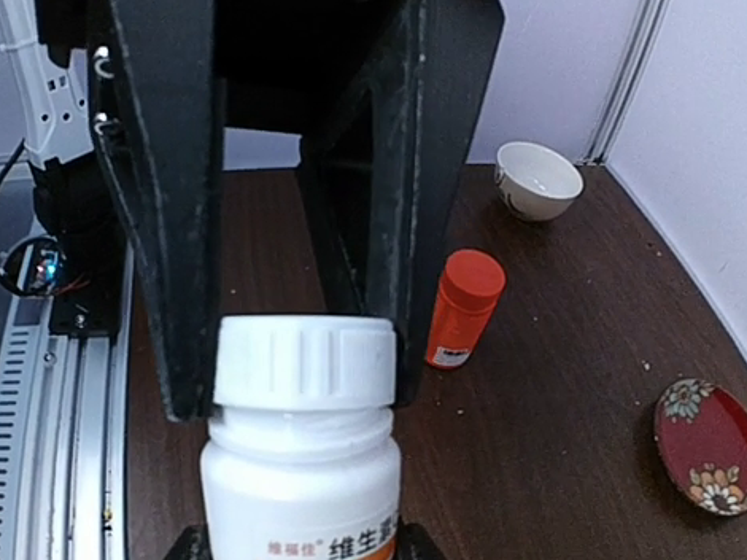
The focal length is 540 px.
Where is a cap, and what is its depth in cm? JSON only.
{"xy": [293, 363], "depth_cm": 7.0}
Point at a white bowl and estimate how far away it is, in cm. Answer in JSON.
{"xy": [530, 167], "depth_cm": 66.3}
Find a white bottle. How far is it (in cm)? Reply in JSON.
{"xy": [299, 455], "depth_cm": 6.9}
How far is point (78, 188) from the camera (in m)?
0.433
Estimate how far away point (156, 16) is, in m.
0.069
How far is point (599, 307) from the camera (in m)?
0.548
